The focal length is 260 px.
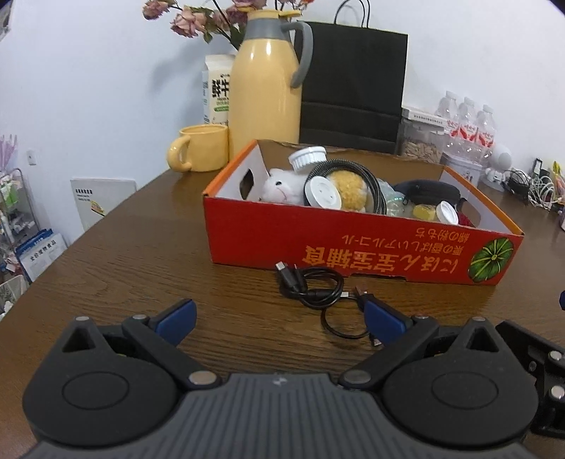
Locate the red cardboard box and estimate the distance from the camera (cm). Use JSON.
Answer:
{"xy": [353, 247], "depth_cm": 21.7}

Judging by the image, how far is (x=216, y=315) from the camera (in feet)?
0.645

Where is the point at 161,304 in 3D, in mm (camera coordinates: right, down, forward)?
(-100, 57, 200)

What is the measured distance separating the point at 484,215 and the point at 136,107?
937 millimetres

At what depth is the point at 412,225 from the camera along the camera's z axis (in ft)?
0.646

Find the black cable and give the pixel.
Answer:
(318, 290)

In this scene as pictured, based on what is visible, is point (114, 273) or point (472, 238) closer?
point (472, 238)

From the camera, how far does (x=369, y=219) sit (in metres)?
0.199

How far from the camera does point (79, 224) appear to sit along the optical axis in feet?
3.349

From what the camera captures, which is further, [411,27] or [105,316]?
[411,27]

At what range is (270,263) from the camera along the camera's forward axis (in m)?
0.237

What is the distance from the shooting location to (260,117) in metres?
0.428

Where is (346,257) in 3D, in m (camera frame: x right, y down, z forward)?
(0.057, 0.019, 0.224)

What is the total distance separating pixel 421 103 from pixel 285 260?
24.47 inches

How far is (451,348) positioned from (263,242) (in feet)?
0.575

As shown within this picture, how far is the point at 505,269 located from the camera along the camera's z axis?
0.697 feet

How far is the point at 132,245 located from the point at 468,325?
0.307 meters

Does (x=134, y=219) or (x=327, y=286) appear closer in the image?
(x=327, y=286)

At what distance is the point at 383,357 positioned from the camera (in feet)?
0.221
